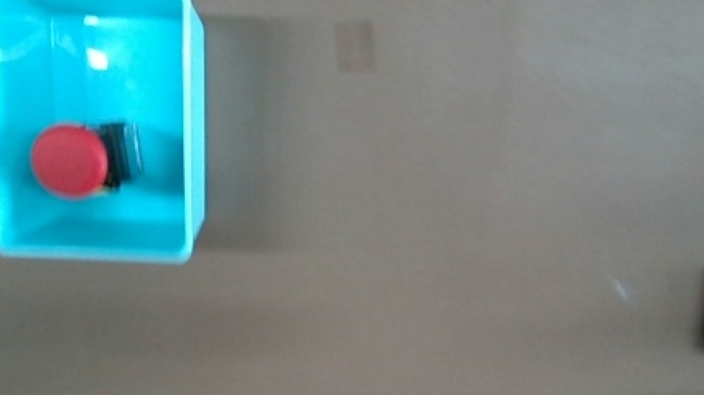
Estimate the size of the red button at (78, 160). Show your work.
Real size ~ 3.9 cm
Endpoints: (31, 160), (106, 160)
Size in pixels = 106 - 31 = 75 px
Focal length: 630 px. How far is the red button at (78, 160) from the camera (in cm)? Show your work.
Distance = focal length * real size / size in pixels = 630 * 3.9 / 75 = 32.8 cm
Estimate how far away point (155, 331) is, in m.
0.425
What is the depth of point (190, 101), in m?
0.327
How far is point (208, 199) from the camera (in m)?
0.406
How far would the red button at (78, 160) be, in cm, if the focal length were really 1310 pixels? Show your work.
Distance = focal length * real size / size in pixels = 1310 * 3.9 / 75 = 68.1 cm
